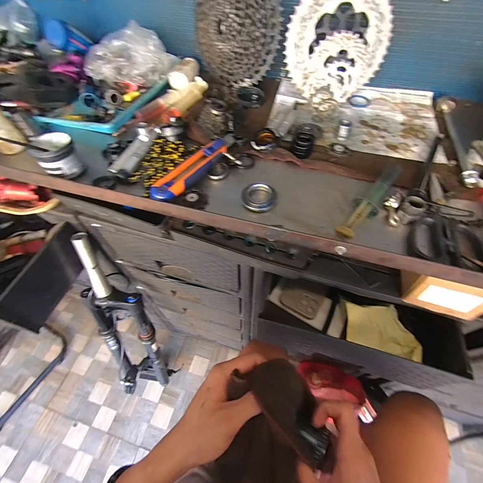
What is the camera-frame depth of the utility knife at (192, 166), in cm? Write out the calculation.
Edge pixels: (152, 199), (226, 145)
Real size across the line of sight ≈ 13.6 cm
Size in the image = √((226 − 152)² + (199 − 145)²) = 92 px
Focal length ≈ 250 px
Distance from the camera = focal length × real size ÷ size in the image = 250 × 13.6 ÷ 92 = 37.0 cm
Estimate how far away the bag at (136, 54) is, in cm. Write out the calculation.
Edge pixels: (94, 80), (153, 30)
Real size across the line of sight ≈ 15.7 cm
Size in the image = √((153 − 94)² + (80 − 30)²) = 77 px
Distance from the camera = focal length × real size ÷ size in the image = 250 × 15.7 ÷ 77 = 51.0 cm
